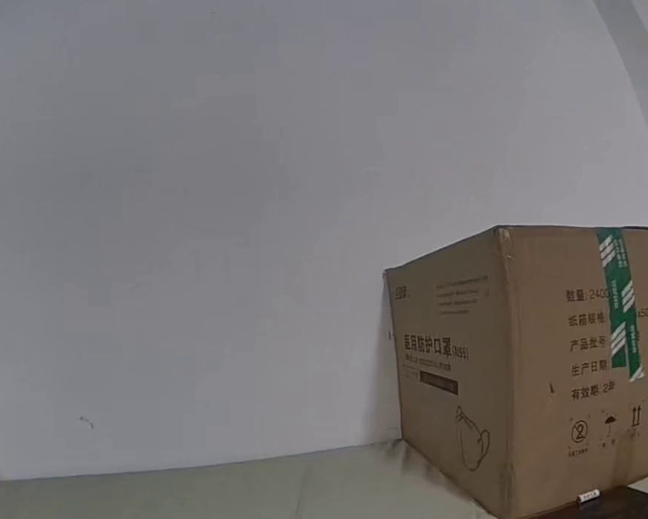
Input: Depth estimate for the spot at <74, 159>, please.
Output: 114.0 cm.
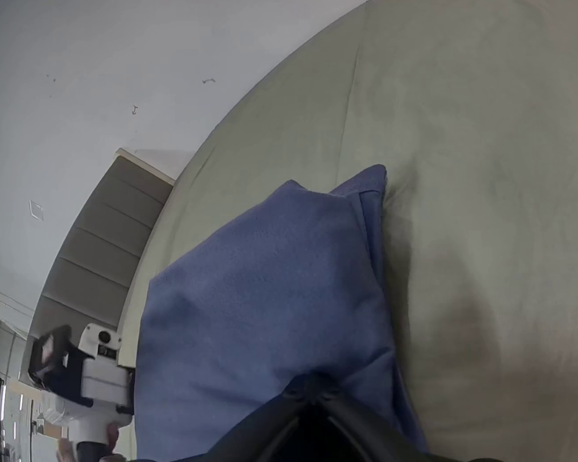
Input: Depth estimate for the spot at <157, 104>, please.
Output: 98.9 cm.
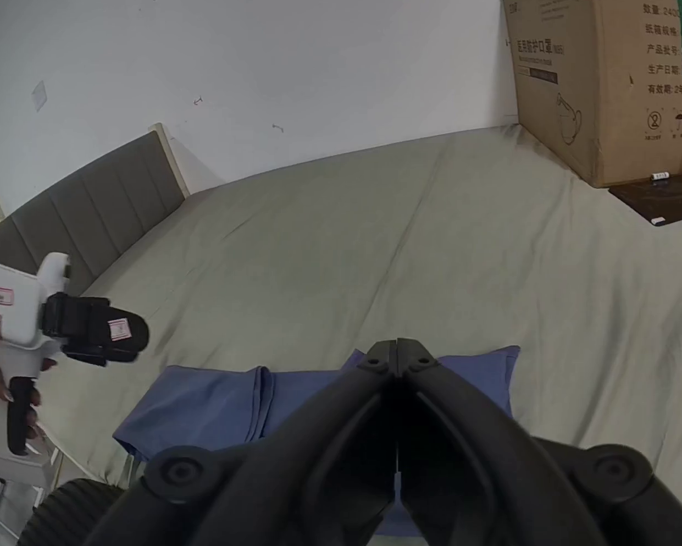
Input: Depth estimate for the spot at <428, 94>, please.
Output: 94.7 cm.
